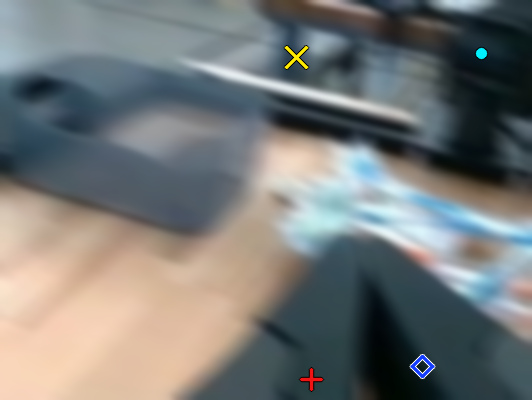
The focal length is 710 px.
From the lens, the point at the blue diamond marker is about 0.069 m away.
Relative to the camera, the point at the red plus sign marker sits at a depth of 0.065 m.
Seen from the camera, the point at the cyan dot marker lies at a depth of 0.697 m.
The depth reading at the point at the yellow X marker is 1.893 m.
